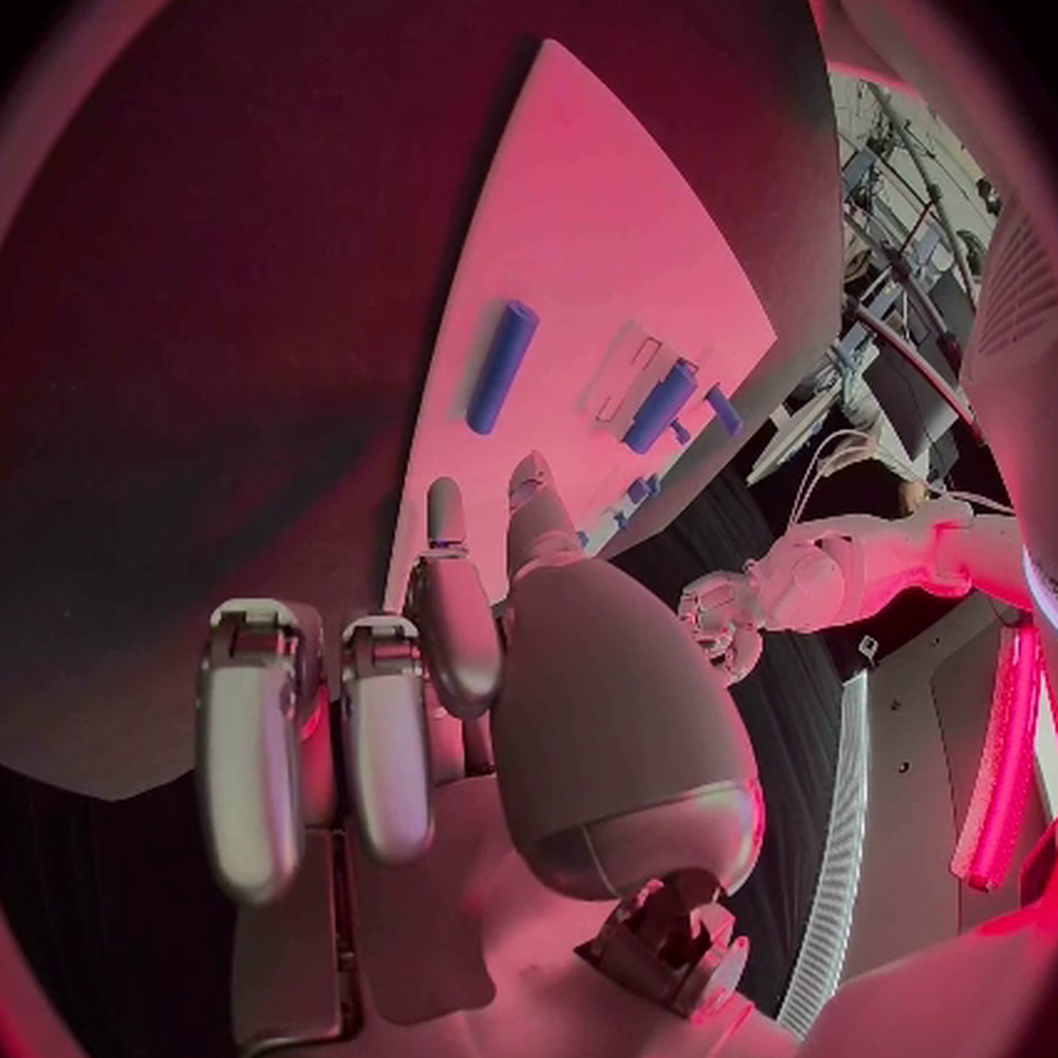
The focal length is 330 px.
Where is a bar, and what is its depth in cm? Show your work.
Pixel: (502, 366)
Endpoints: (474, 432), (524, 307)
Size in the image = √((524 - 474)² + (432 - 307)²) = 135 px
Real size ≈ 5.0 cm
Distance from the camera = focal length · real size / size in the image = 330 · 5.0 / 135 = 12.2 cm
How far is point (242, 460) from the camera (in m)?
0.103
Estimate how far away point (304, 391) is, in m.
0.102
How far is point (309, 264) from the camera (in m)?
0.072
